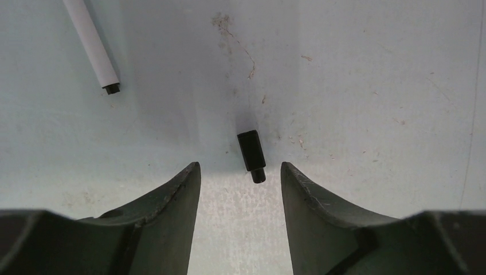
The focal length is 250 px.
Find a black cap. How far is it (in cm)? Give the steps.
Position in the image: (249, 140)
Opposite edges: (246, 132), (260, 182)
Apparent size = √((260 - 246)² + (182 - 132)²) = 52 px
Physical size ≈ 3.5 cm
Distance = focal length × physical size / apparent size = 250 × 3.5 / 52 = 16.8 cm
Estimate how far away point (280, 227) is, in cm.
18.3
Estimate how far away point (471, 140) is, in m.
0.182
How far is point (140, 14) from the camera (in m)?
0.140
